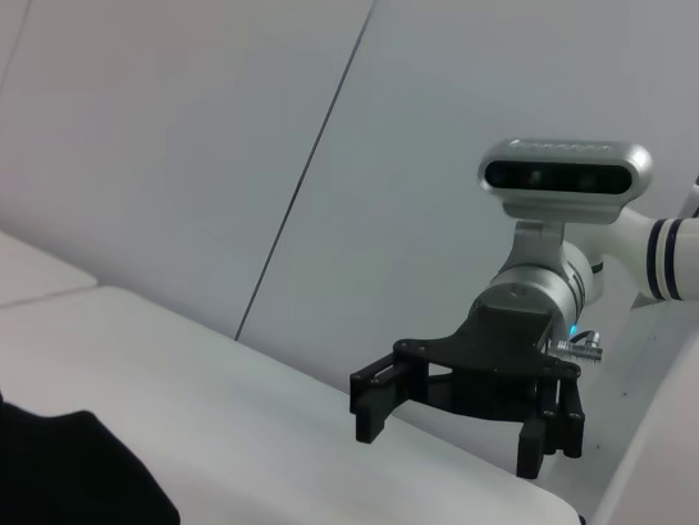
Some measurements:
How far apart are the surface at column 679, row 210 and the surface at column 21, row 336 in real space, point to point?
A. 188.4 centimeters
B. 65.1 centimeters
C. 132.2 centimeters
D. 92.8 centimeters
B
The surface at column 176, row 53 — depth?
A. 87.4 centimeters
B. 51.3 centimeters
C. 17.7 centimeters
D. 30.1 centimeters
A
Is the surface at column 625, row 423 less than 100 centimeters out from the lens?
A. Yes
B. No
B
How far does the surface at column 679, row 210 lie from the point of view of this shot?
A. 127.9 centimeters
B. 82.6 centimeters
B
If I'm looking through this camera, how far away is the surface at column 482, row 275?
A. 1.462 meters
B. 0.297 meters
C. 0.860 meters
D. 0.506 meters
C
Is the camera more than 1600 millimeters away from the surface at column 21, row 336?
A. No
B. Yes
A
